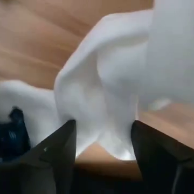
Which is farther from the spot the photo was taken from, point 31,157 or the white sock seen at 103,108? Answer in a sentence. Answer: In terms of distance to the camera, between point 31,157 and the white sock seen at 103,108 the larger belongs to the white sock seen at 103,108.
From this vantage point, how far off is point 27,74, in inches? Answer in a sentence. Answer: Seen from the camera, point 27,74 lies at a depth of 4.4 in.
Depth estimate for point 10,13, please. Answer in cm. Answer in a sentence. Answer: In camera coordinates, point 10,13 has a depth of 9.6 cm.
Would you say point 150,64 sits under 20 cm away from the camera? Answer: yes
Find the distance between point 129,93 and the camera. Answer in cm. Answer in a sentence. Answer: From the viewpoint of this photo, point 129,93 is 11.4 cm away.
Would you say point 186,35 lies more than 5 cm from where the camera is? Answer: yes
